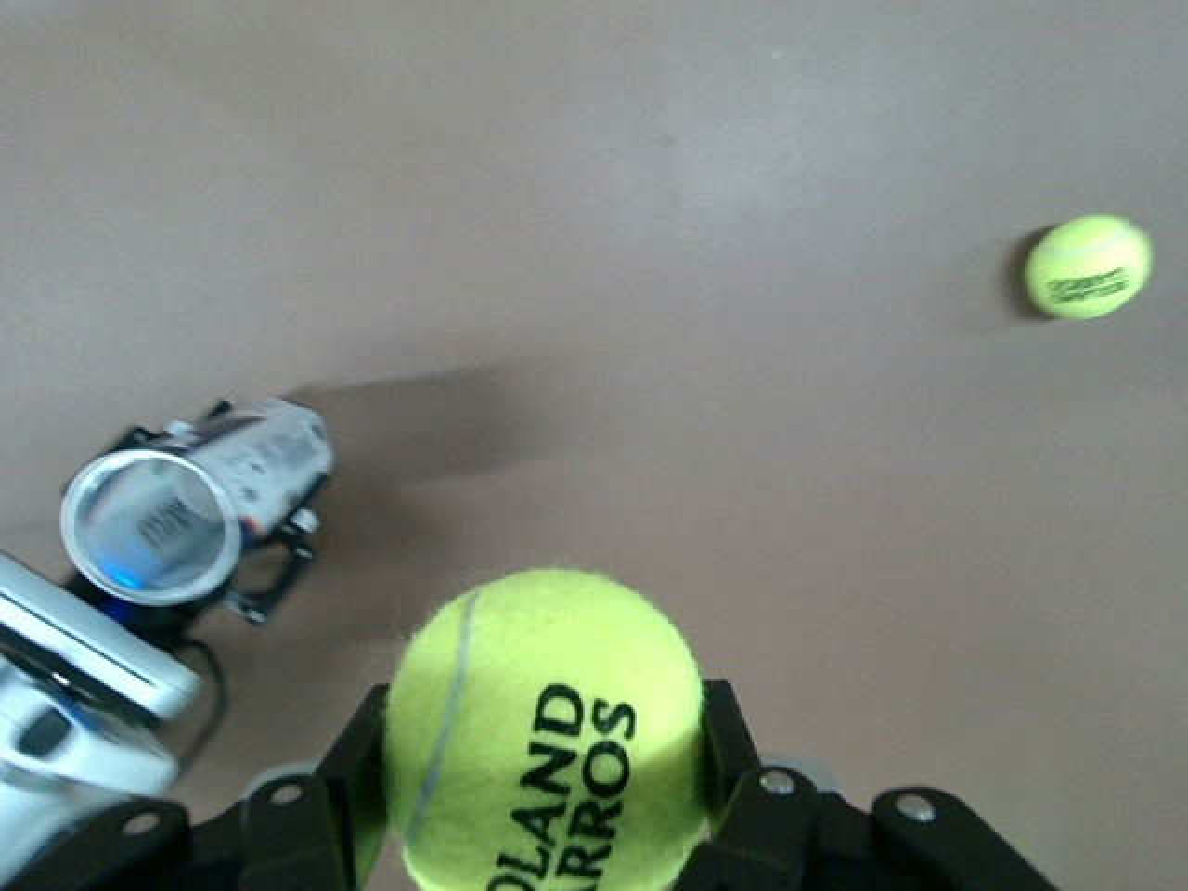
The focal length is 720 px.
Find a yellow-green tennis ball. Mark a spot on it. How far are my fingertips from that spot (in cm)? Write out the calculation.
Where the fingertips would meet: pixel (551, 710), depth ≈ 16.4 cm
Yellow-green tennis ball: pixel (1090, 264), depth ≈ 47.5 cm
Ahead = object depth − fingertip depth = 47.5 − 16.4 = 31.1 cm
Right of the fingertips ≈ 33.9 cm
Down from the fingertips ≈ -18.3 cm
Straight-line distance = √(ahead² + right² + down²) = √(31.1² + 33.9² + (-18.3)²) = 49.5 cm
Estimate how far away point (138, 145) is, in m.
0.48
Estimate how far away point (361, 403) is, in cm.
53.4
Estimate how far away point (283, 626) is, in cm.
57.7
